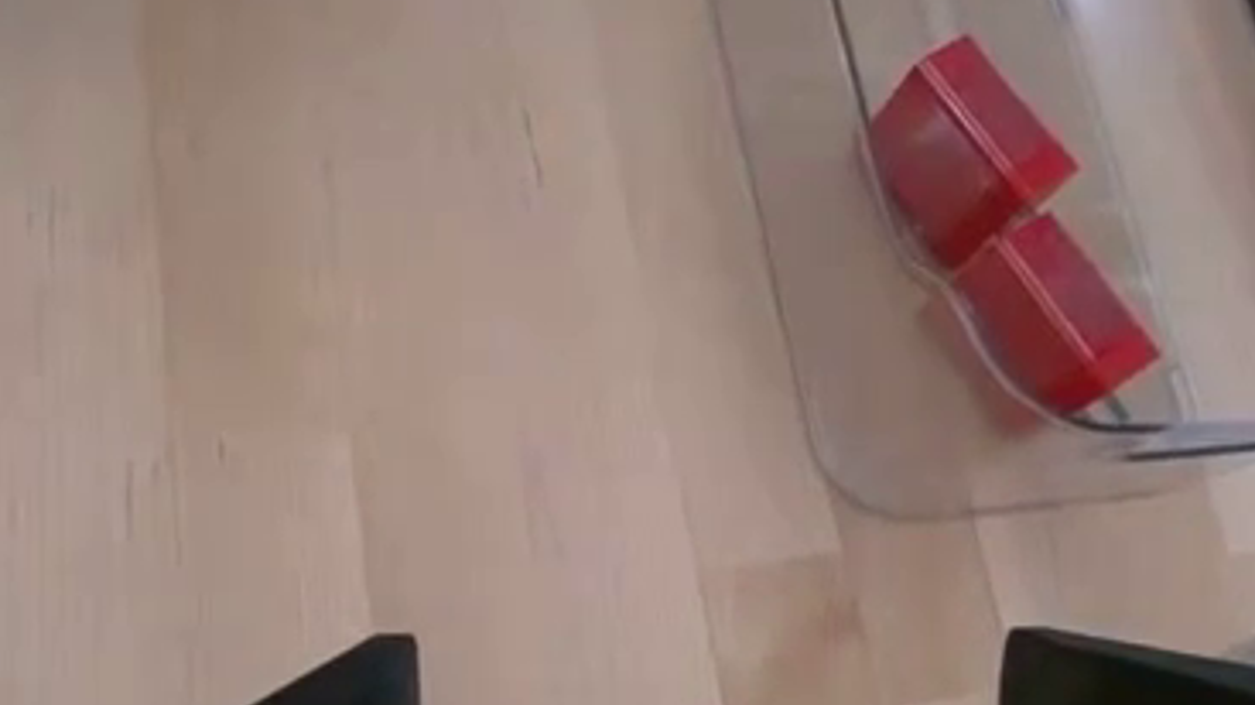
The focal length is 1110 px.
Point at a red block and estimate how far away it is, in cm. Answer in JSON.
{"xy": [972, 159], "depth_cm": 34.1}
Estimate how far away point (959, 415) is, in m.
0.36
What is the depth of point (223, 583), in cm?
29.1
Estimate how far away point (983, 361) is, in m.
0.36
